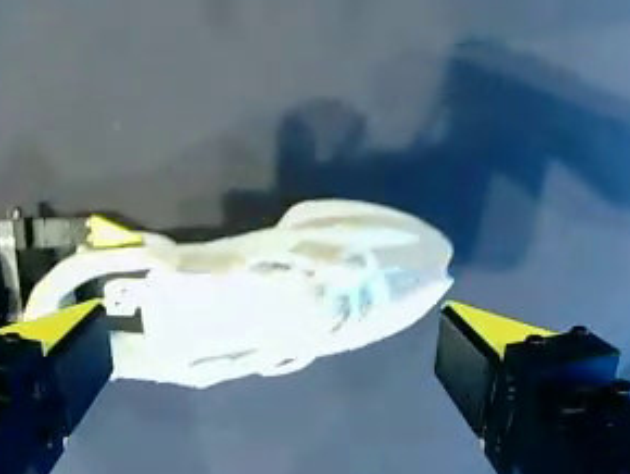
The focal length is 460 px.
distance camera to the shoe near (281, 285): 26.2 cm
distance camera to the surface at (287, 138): 33.4 cm
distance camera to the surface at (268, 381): 36.9 cm
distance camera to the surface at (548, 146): 35.7 cm
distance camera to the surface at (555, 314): 38.7 cm
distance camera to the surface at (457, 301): 37.2 cm
